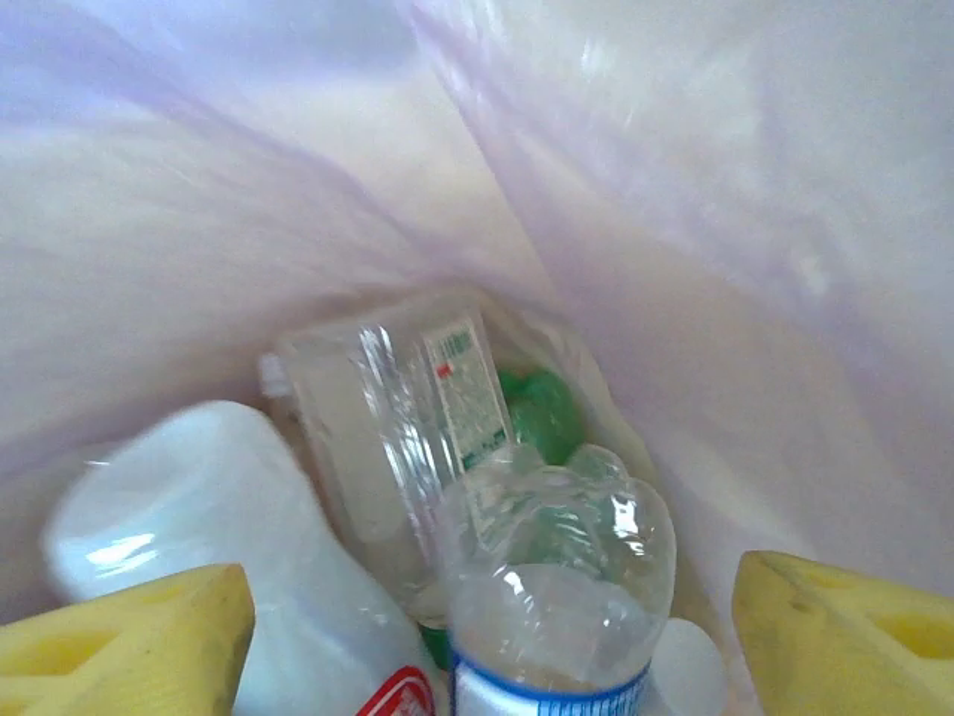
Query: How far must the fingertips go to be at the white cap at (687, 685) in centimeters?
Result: 12.6 centimetres
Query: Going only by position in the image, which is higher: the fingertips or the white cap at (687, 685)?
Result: the fingertips
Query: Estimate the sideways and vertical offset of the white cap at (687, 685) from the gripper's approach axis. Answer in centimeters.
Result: right by 6.3 centimetres, down by 9.6 centimetres
